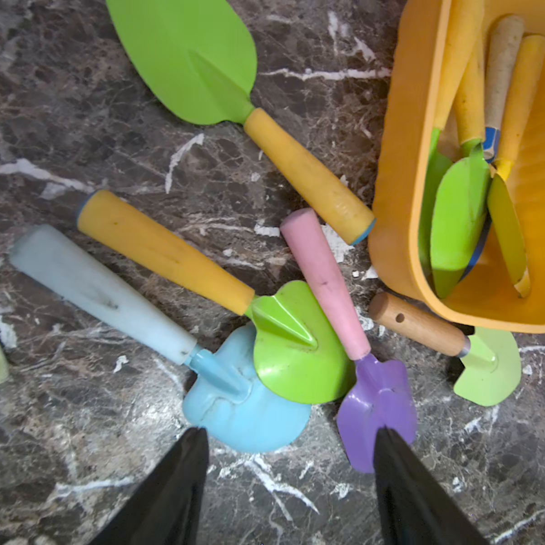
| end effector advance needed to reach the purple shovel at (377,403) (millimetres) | 93 |
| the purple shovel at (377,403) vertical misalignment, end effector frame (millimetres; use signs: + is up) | -90 |
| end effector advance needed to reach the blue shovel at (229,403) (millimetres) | 75 |
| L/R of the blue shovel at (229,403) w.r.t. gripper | left |
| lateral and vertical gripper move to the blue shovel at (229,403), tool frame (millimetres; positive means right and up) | -38, -69 |
